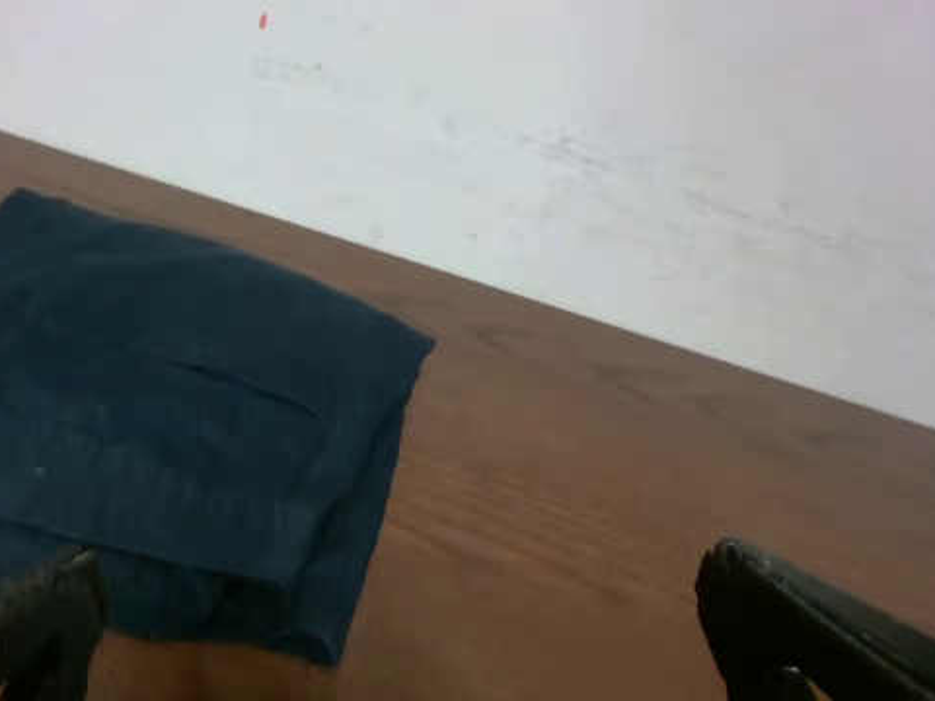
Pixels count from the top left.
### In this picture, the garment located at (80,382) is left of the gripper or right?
That's left.

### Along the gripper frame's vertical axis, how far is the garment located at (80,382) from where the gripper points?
The gripper should go 63 mm down.

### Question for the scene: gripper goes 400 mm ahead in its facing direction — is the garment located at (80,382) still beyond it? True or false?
False

